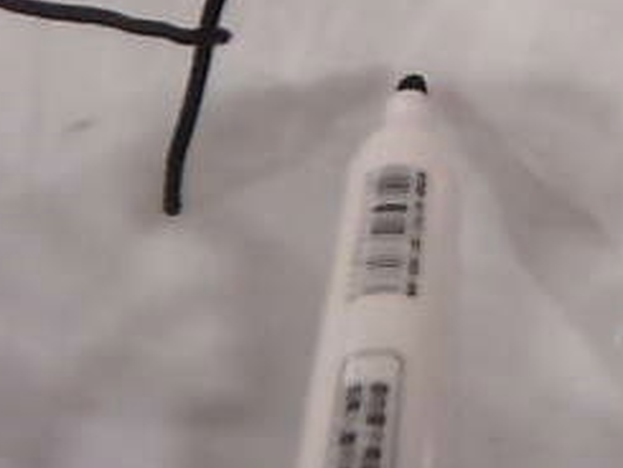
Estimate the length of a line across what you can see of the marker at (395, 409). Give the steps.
Physical span ~ 1.4 cm
Edges: (305, 407), (445, 411)
Span in the image = sqrt((445 - 305)**2 + (411 - 407)**2) = 140 px
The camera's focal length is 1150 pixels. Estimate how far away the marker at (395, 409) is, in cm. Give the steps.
Distance = focal length * physical span / span in the image = 1150 * 1.4 / 140 = 11.5 cm
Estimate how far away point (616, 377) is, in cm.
19.8
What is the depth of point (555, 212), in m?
0.19
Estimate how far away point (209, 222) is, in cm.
19.8
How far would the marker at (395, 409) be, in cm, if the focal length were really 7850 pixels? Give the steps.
Distance = focal length * physical span / span in the image = 7850 * 1.4 / 140 = 78.5 cm
